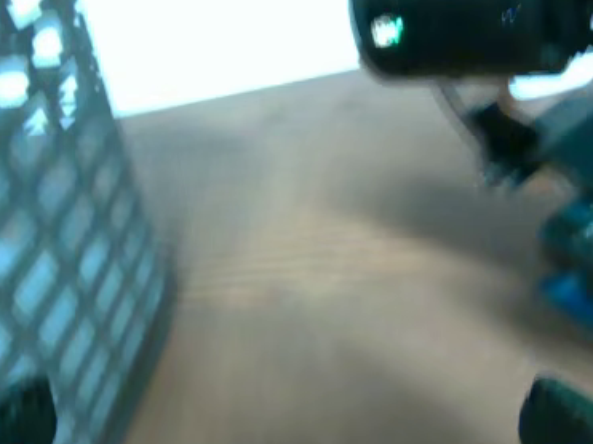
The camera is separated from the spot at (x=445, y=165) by 44.0 centimeters.
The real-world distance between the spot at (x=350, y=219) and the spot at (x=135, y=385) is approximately 19.7 centimeters.
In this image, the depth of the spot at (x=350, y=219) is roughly 40.9 centimeters.
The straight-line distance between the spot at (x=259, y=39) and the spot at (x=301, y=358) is 41.4 centimeters.
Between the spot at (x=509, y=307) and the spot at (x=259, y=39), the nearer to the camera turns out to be the spot at (x=509, y=307).
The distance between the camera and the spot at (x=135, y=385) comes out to 32.6 centimeters.
